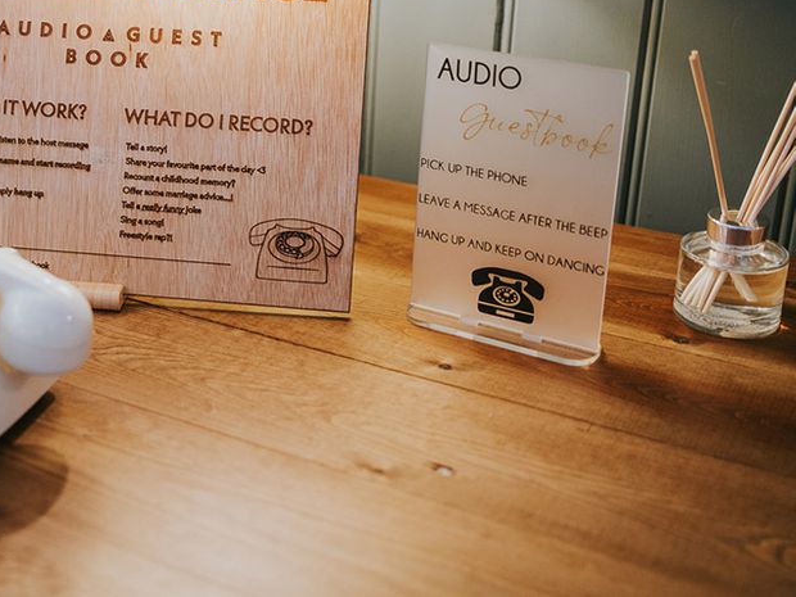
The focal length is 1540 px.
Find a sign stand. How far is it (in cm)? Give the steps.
Position in the image: (516, 202)
Edge pixels: (516, 351), (519, 58)
Span in the image = sqrt((519 - 516)^2 + (351 - 58)^2) = 293 px
Physical span ≈ 17.5 cm
Distance = focal length * physical span / span in the image = 1540 * 17.5 / 293 = 92.0 cm
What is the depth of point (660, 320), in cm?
98.1
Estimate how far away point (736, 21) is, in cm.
107.2
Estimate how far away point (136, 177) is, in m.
0.963
